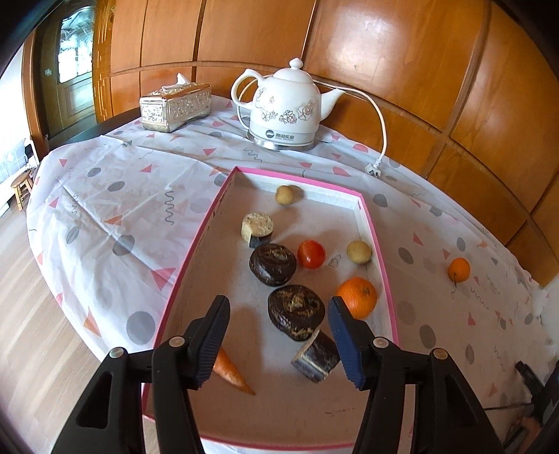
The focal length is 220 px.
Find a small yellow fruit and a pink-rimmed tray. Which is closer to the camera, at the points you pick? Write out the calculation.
Small yellow fruit: at (358, 251), depth: about 22.4 cm
Pink-rimmed tray: at (292, 412), depth: about 12.5 cm
Compare the depths: 12.5 < 22.4
Closer: pink-rimmed tray
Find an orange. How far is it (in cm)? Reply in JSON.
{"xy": [358, 292], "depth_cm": 16.9}
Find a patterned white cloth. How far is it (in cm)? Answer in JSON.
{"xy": [117, 209], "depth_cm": 22.8}
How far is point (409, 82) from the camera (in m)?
0.30
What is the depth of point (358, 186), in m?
0.34
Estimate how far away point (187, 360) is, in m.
0.06
